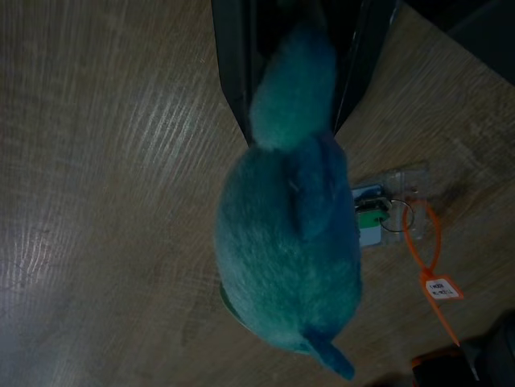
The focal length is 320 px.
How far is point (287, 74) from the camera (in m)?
0.064
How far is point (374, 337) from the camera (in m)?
0.312
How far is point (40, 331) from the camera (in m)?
0.271
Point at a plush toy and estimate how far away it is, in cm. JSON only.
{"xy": [288, 254], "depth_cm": 6.7}
